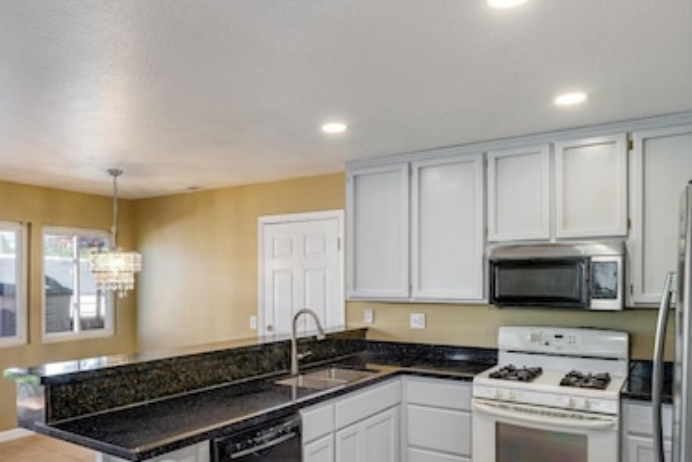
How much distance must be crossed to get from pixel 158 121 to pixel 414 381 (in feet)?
7.73

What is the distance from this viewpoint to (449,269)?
160 inches

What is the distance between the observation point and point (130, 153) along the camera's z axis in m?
4.01

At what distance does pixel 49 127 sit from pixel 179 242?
106 inches

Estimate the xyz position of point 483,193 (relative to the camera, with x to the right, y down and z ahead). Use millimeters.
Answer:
(935, -244, 3967)

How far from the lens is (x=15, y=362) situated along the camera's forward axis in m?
4.87

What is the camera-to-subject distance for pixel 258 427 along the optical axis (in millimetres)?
2413

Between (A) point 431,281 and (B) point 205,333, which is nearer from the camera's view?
(A) point 431,281

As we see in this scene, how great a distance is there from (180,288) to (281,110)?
131 inches

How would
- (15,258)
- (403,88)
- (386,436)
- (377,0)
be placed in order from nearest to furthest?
(377,0) → (403,88) → (386,436) → (15,258)

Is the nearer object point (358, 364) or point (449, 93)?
point (449, 93)

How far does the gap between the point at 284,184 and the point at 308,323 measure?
133 centimetres

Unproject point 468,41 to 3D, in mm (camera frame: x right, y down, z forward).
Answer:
(477, -748, 2335)

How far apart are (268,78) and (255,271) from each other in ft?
9.60

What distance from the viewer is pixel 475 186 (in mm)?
4003

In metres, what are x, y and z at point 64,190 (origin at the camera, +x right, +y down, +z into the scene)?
(-2.94, -0.42, 5.50)

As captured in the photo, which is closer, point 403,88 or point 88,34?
point 88,34

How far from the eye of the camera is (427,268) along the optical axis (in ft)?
13.6

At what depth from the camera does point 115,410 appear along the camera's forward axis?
241 cm

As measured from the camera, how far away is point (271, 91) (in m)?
2.84

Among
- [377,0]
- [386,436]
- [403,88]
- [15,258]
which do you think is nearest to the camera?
[377,0]

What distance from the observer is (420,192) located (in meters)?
4.22

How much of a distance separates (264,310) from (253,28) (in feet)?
11.3
